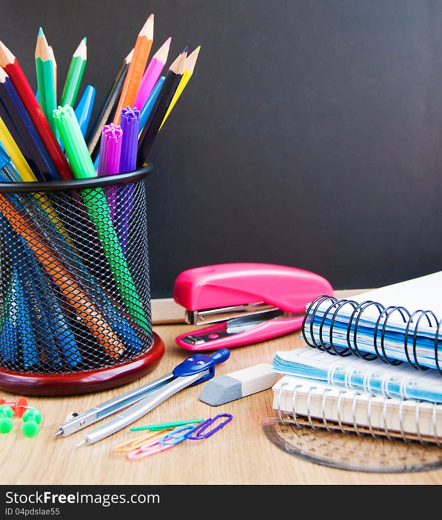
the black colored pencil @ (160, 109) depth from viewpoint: 498 mm
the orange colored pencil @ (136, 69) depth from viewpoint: 517 mm
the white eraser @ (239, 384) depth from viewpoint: 494 mm
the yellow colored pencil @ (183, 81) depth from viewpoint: 506 mm
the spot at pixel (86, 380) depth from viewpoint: 502 mm
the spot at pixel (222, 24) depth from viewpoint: 596 mm
